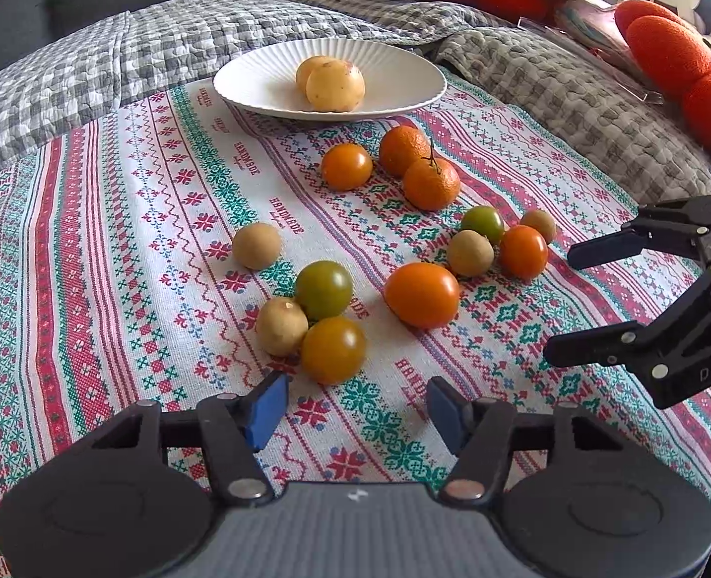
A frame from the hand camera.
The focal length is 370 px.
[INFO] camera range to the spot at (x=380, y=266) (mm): 211
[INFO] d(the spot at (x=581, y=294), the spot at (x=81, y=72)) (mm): 524
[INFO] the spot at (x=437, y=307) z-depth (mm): 175
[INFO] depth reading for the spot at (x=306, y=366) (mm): 159
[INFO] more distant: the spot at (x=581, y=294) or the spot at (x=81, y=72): spot at (x=81, y=72)
